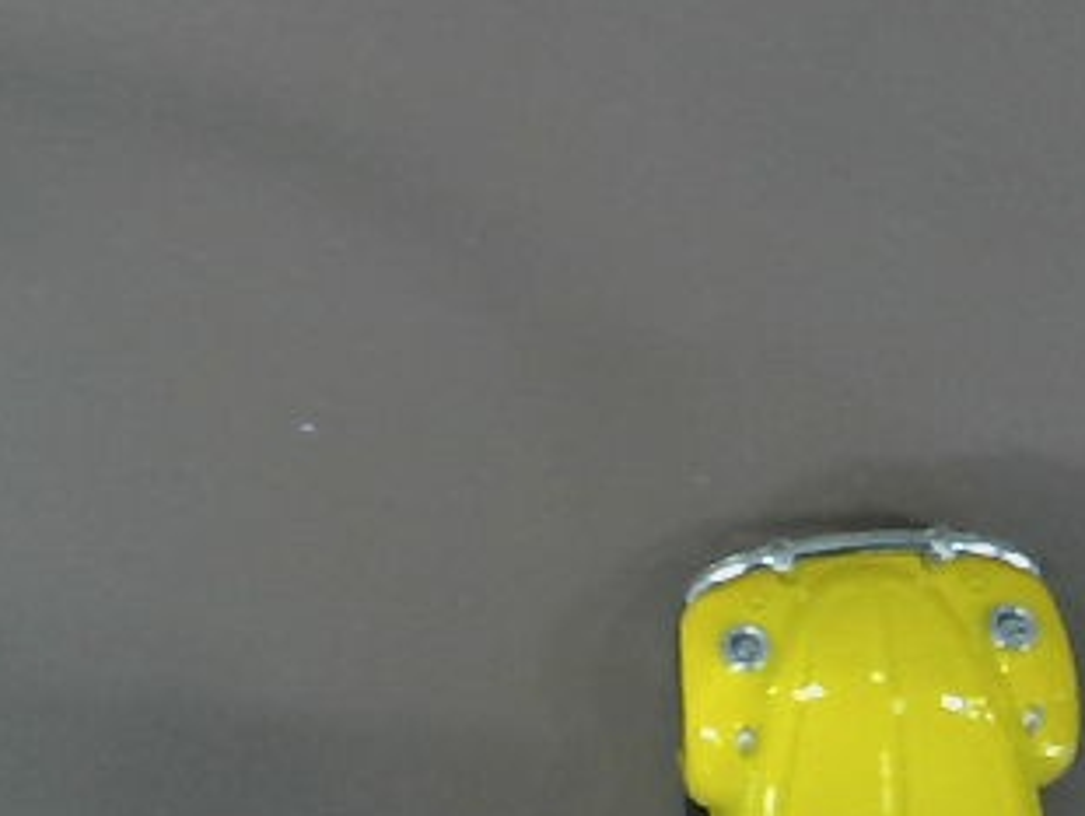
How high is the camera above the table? 19.4 centimetres
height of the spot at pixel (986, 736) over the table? 3.0 centimetres
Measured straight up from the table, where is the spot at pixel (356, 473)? 0.0 centimetres
